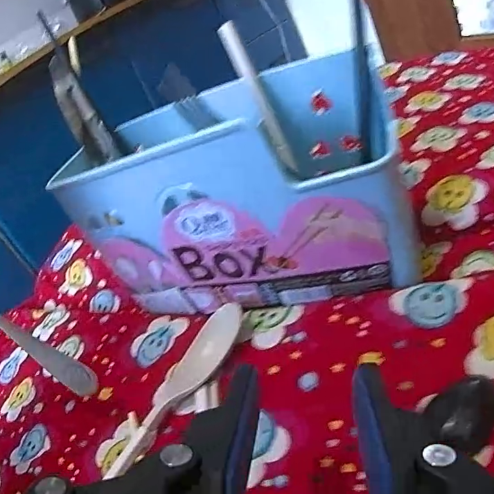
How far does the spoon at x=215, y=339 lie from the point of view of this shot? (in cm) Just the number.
22.1

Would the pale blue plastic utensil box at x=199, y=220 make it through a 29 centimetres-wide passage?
Yes

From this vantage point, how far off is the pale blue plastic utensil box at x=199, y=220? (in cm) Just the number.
20.0

